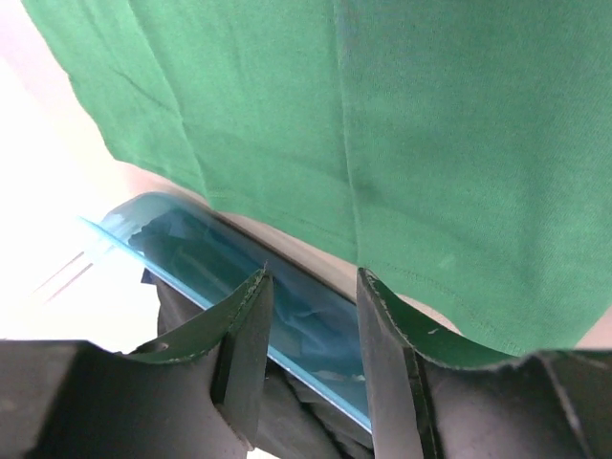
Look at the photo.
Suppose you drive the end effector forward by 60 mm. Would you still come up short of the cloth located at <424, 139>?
no

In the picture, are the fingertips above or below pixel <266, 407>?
above

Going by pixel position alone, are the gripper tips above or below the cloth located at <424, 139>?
below

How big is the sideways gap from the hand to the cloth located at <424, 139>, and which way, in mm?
42 to the right

